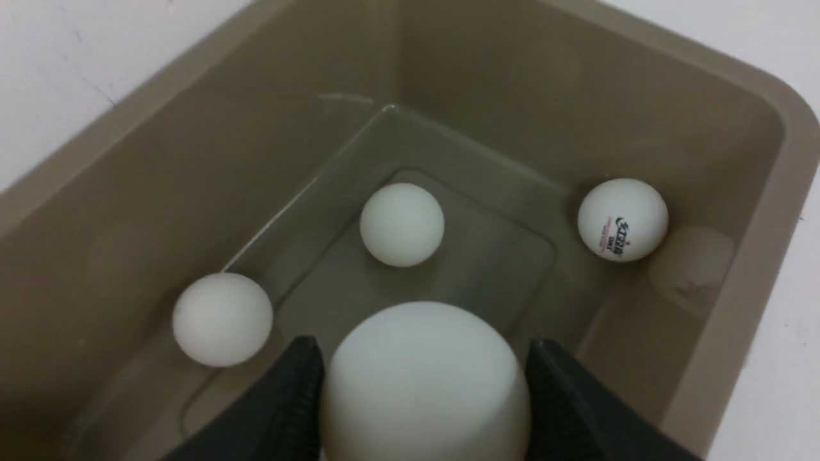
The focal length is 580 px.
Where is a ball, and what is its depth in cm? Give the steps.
Position in the image: (419, 390)
Endpoints: (325, 380), (525, 380)
Span in pixels = 525 - 325 = 200 px
Physical span ≈ 3.7 cm
Distance from the camera = focal length × physical span / span in pixels = 580 × 3.7 / 200 = 10.7 cm
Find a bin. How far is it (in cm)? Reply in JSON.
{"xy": [737, 274], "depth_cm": 19.3}
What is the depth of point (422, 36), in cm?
30.2
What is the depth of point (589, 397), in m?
0.090
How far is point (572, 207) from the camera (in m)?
0.309
